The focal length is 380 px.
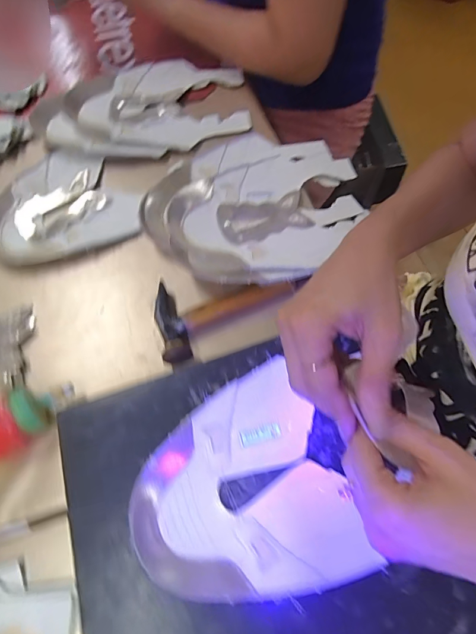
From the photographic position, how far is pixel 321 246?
1.430ft

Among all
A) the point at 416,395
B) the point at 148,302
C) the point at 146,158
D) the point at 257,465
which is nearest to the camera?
the point at 416,395

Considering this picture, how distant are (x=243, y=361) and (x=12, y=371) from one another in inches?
9.34

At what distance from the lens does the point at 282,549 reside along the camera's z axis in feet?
0.992

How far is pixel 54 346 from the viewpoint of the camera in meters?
0.406

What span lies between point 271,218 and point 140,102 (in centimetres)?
28.1

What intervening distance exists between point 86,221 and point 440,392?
43.6 centimetres

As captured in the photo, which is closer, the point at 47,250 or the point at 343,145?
the point at 47,250

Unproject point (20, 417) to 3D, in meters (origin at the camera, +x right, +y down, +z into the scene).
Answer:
(-0.195, 0.090, 0.345)

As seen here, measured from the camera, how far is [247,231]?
436 millimetres

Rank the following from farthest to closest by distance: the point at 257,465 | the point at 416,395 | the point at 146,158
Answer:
the point at 146,158 → the point at 257,465 → the point at 416,395

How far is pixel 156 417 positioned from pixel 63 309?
17.4 centimetres

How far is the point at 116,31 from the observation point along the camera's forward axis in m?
0.623

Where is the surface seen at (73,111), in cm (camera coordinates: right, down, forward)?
(-23.5, -29.5, 53.9)

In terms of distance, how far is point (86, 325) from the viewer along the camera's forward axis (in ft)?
1.369

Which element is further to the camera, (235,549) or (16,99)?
(16,99)

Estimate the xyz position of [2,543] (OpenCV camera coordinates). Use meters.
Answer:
(-0.209, 0.201, 0.343)

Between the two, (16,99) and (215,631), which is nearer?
(215,631)

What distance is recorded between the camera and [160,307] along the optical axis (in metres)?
0.394

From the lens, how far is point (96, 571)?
310mm

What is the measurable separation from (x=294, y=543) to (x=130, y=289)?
300 mm

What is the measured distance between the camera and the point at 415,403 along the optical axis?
0.283 metres

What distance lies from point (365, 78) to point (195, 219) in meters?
0.432
